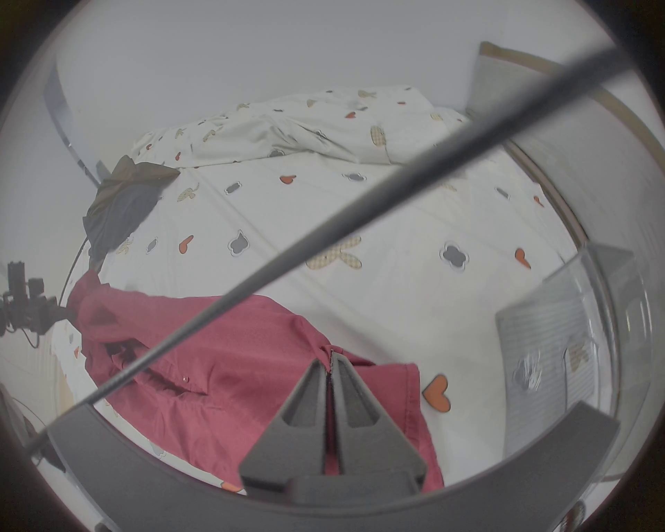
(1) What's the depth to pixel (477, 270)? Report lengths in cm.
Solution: Pixel (477, 270) appears at a camera distance of 21.3 cm.
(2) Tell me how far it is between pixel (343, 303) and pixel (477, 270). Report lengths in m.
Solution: The distance from pixel (343, 303) to pixel (477, 270) is 0.198 m.
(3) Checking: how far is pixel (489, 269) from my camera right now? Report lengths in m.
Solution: From the lens, pixel (489, 269) is about 0.211 m away.
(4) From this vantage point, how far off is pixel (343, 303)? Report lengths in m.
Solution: The z-distance from the camera to pixel (343, 303) is 0.213 m.
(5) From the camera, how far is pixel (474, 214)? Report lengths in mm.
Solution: Measured from the camera, pixel (474, 214) is 263 mm away.
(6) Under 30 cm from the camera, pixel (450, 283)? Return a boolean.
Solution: true
